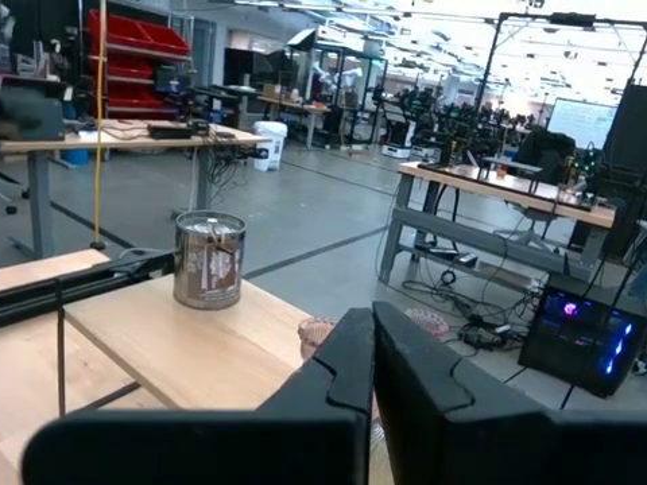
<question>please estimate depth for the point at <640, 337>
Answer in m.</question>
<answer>2.02 m</answer>
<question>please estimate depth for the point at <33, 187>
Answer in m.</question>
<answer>2.34 m</answer>
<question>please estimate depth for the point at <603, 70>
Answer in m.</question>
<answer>3.41 m</answer>
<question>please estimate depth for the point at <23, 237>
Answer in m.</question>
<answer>2.76 m</answer>
